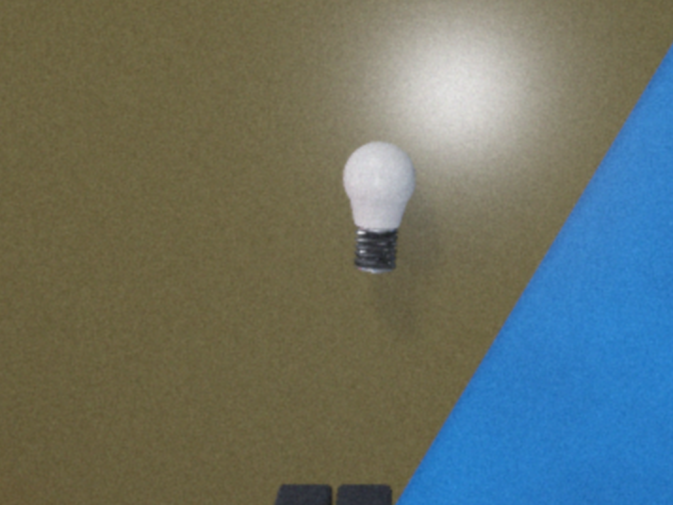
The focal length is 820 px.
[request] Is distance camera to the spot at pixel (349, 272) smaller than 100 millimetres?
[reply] nope
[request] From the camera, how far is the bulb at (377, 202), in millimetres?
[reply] ~298 millimetres
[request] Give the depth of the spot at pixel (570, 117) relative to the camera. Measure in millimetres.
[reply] ~303 millimetres
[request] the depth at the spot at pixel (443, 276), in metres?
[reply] ~0.33 metres
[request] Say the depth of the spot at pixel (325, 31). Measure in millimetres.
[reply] ~312 millimetres
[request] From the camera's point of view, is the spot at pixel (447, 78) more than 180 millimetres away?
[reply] yep
